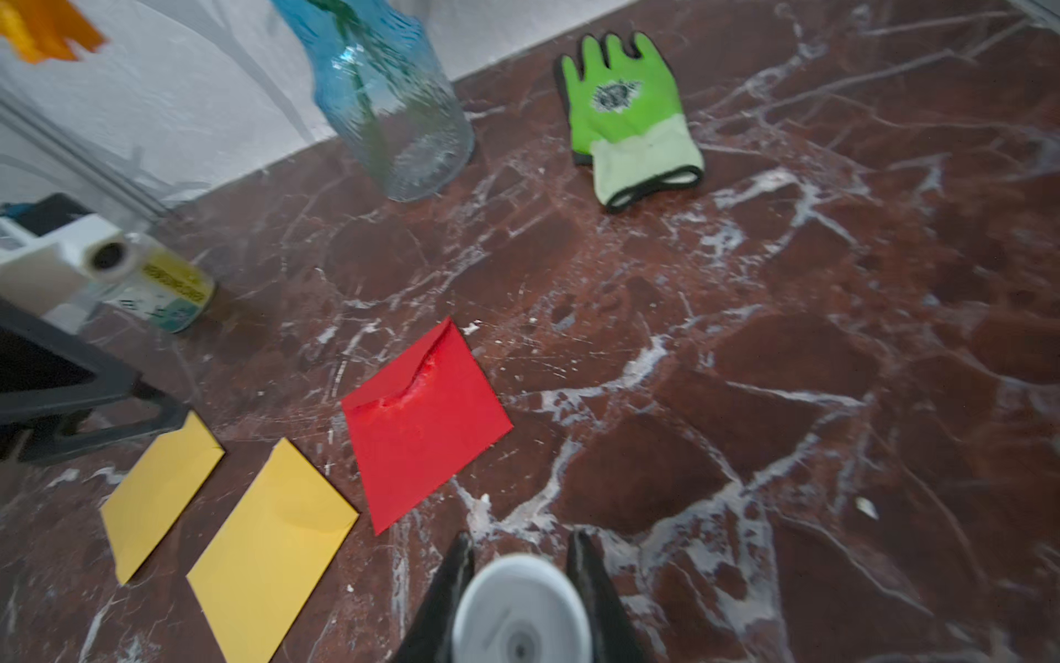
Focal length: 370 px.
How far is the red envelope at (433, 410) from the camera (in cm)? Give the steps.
Real span ≈ 10.9 cm
Endpoints: (359, 468), (482, 372)
Span in the image = sqrt((482 - 359)^2 + (468 - 372)^2) = 156 px
Depth = focal length * real span / span in the image = 370 * 10.9 / 156 = 25.9 cm
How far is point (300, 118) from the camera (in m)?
0.605
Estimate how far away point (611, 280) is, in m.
0.270
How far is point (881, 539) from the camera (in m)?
0.159
